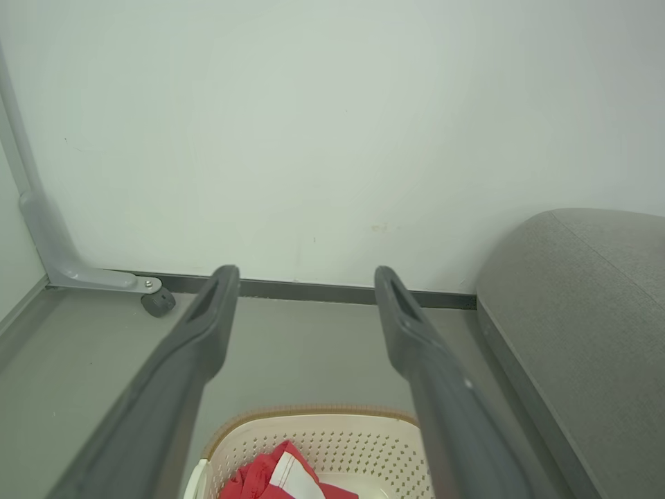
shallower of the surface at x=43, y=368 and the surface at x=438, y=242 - the surface at x=43, y=368
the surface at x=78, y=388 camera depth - 0.503 m
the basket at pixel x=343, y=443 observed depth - 0.459 m
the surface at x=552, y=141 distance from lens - 0.634 m
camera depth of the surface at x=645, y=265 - 0.494 m
